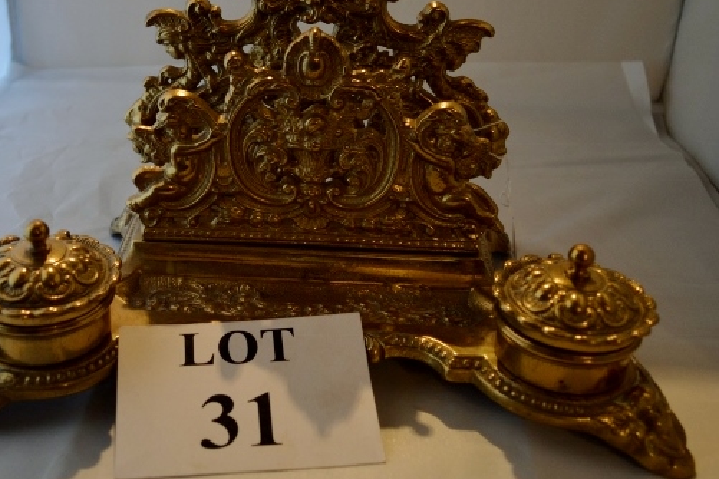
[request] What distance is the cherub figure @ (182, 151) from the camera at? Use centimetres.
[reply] about 58.0 cm
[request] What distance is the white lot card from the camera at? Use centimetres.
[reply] about 54.8 cm
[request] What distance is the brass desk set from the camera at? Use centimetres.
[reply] about 59.3 cm
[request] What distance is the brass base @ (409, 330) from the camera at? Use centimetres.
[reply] about 57.6 cm
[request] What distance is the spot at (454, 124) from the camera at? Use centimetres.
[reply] about 56.9 cm
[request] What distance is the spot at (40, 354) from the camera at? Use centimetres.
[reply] about 54.4 cm
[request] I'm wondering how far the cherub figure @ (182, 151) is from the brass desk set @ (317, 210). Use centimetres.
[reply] about 6.4 cm
